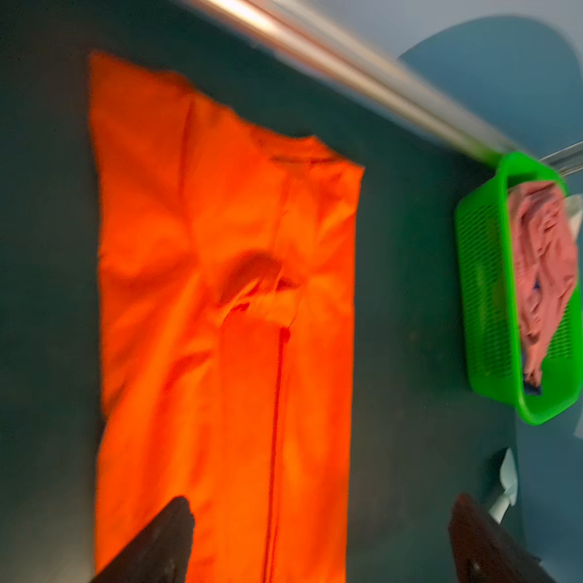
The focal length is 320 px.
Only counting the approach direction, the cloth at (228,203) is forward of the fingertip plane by 10.2 inches.
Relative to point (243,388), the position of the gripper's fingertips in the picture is lower.
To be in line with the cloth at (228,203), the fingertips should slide 3.3 inches to the left.
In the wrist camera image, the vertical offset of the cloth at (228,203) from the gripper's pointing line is 1.3 inches up.
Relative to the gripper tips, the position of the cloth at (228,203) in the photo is higher.
